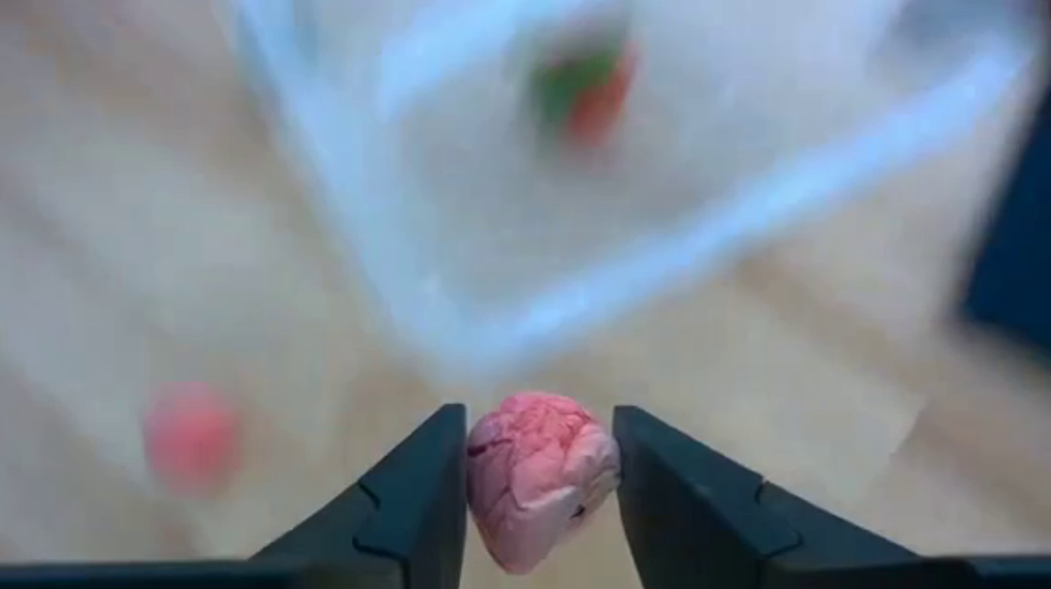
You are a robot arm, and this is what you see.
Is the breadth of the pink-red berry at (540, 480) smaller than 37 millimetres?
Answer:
yes
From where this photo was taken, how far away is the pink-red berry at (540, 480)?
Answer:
3.6 inches
